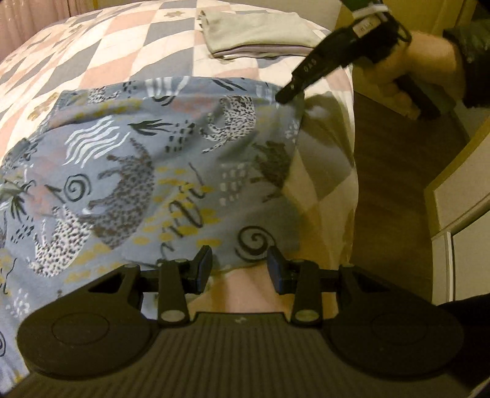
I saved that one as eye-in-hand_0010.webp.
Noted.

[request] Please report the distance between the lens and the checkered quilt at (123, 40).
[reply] 38.4 cm.
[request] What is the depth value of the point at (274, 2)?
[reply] That's 112.1 cm.
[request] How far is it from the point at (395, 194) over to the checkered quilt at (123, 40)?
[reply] It comes to 131.2 cm.
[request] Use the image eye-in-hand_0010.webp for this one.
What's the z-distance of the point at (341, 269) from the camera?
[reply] Close to 8.5 cm.
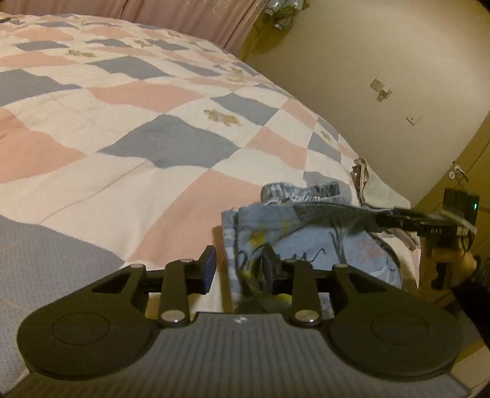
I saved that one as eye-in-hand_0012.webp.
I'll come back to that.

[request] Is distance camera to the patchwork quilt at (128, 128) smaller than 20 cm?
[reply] no
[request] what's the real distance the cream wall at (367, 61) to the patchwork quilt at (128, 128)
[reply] I get 186.1 cm.
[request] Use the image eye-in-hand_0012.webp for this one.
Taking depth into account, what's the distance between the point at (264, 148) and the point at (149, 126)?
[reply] Approximately 21.6 cm.
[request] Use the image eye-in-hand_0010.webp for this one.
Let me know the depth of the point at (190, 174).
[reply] Roughly 19.7 cm.
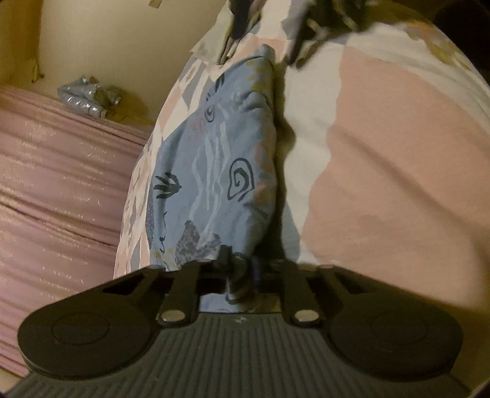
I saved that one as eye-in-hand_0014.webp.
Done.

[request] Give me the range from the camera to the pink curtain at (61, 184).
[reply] The depth is 141.0 cm.
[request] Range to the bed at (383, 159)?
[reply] Close to 8.5 cm.
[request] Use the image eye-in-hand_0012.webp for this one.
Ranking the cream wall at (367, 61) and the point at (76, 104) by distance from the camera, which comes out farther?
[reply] The cream wall at (367, 61) is the more distant one.
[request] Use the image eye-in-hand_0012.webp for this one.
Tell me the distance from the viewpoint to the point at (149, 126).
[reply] 28.4 cm, roughly.
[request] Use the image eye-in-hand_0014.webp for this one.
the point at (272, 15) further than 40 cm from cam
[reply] no
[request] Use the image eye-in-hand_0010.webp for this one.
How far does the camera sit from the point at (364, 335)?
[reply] Around 4.7 cm.
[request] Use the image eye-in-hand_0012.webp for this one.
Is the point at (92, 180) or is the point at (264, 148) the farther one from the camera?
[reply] The more distant is the point at (264, 148).
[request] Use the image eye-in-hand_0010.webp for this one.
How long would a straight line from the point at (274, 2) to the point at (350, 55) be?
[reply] roughly 153.5 cm
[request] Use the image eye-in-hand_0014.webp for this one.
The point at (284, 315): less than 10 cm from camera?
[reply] yes
